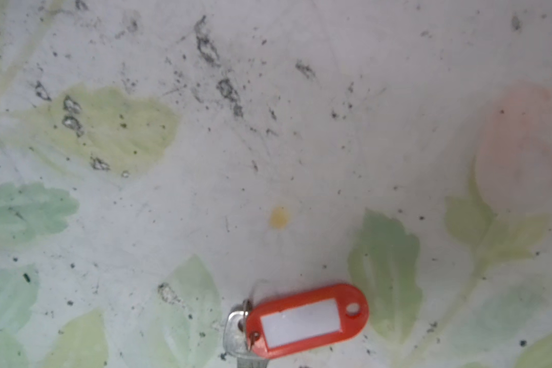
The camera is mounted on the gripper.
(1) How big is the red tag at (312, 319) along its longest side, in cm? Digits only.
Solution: 4.8
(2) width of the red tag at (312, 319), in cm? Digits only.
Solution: 2.2
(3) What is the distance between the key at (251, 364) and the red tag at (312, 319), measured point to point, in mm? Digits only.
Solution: 31
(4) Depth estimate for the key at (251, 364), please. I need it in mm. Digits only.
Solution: 140
